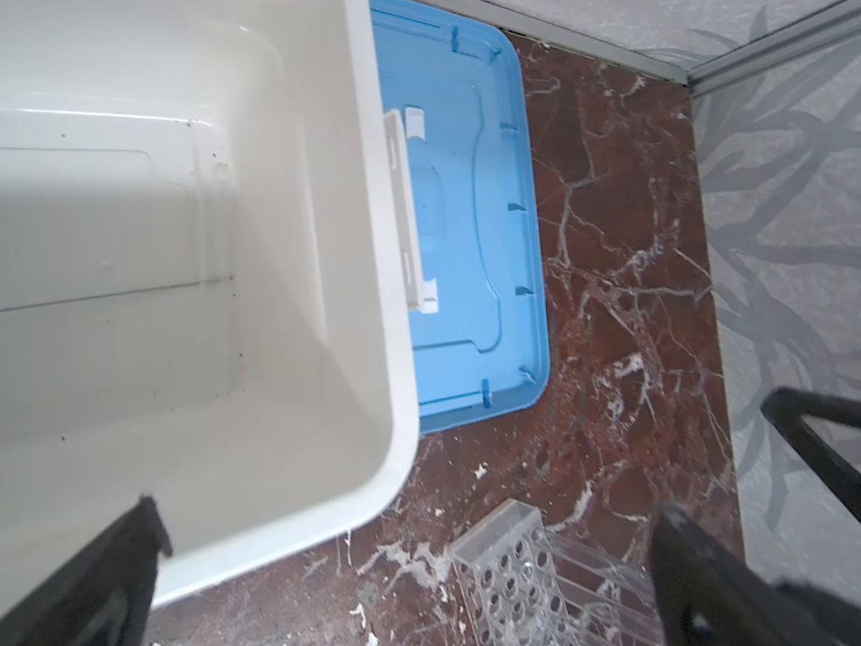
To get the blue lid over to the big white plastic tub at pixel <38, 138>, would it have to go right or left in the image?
left
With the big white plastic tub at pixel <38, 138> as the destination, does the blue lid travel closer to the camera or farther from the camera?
closer
